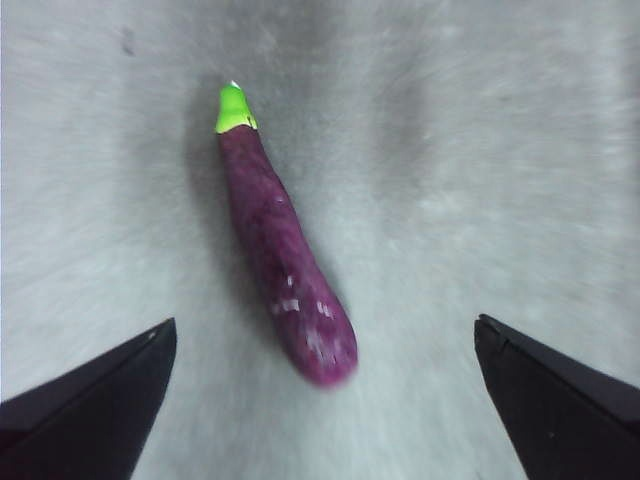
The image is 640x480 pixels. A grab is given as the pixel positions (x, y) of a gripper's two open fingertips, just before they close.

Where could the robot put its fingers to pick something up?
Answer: [[223, 253], [312, 215]]

